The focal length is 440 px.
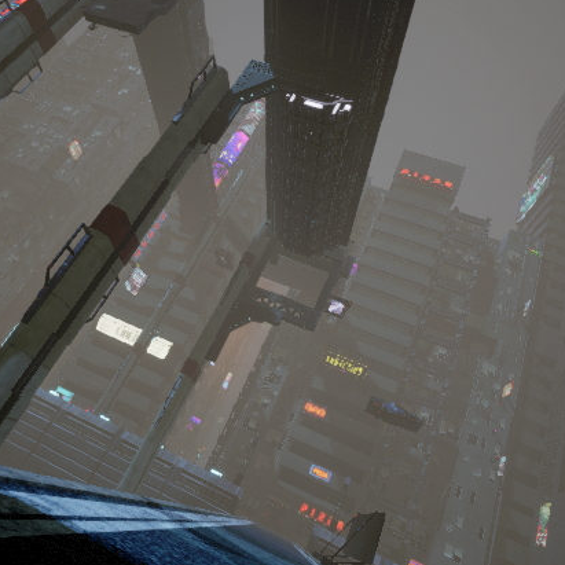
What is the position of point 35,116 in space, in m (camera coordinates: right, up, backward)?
(-42.14, 28.20, -73.16)

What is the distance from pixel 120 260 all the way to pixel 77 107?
235ft

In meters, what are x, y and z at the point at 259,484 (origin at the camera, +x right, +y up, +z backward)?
(-2.64, -22.24, -47.91)

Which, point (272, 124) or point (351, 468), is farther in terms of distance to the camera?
point (351, 468)

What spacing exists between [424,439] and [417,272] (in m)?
20.6

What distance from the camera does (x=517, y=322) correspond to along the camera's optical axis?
58235 millimetres

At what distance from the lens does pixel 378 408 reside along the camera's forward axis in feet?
117

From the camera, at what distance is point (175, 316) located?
56.2 metres

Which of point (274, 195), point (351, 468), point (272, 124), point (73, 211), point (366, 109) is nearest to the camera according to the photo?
point (366, 109)

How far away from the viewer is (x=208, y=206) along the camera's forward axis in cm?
5422

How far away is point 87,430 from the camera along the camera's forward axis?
38.4 metres

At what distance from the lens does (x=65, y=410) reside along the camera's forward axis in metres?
39.6

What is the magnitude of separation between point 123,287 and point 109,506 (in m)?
57.1

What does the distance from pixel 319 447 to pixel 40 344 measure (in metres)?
39.2

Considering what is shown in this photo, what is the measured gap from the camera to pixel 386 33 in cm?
1711

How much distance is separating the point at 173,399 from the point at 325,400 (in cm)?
2628

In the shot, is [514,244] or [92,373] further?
[514,244]

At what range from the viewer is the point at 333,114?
1929 centimetres

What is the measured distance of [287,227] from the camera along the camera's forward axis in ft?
90.0

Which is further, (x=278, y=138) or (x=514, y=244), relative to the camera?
(x=514, y=244)

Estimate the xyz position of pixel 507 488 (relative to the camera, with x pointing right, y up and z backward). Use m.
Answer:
(25.00, -23.02, -49.98)

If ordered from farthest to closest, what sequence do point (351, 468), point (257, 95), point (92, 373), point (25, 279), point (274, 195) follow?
point (25, 279) > point (92, 373) > point (351, 468) > point (274, 195) > point (257, 95)

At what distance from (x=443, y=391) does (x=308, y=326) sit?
94.8 ft
